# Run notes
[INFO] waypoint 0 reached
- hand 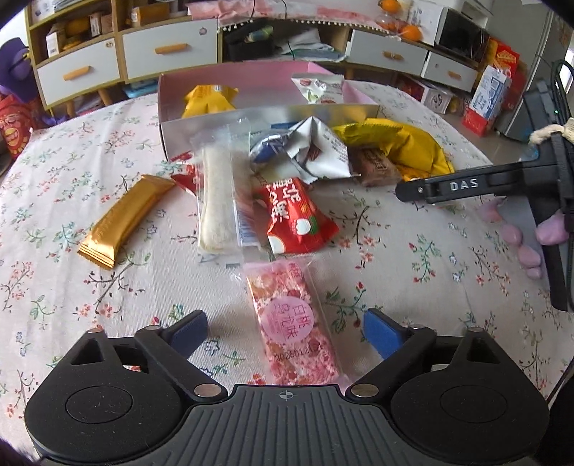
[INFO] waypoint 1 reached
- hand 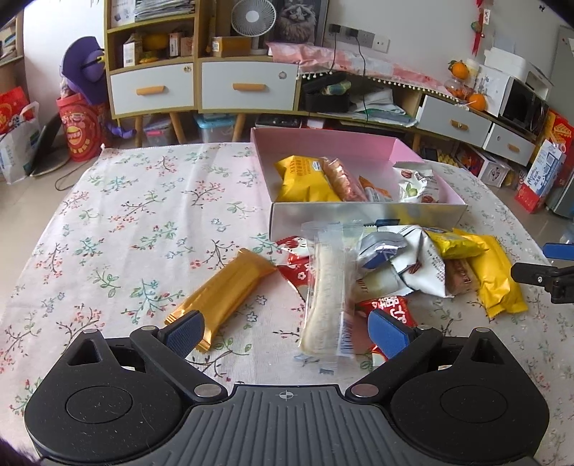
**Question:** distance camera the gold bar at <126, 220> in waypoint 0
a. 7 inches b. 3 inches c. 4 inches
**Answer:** a

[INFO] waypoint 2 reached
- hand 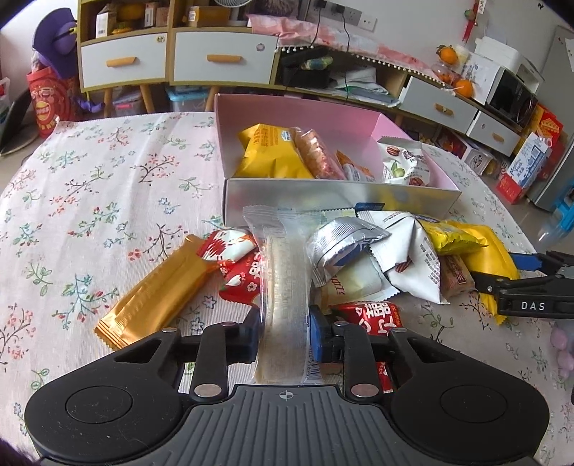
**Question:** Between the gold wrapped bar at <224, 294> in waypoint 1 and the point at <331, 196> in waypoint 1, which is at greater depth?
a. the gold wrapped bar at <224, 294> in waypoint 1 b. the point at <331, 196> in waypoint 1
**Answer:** b

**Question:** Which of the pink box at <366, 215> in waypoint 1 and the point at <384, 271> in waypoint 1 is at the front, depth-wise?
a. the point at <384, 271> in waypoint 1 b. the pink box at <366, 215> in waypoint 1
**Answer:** a

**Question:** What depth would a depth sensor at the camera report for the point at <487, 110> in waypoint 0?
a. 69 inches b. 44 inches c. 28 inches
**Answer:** b

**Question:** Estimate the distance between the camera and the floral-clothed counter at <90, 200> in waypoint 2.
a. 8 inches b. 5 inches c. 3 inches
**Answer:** a

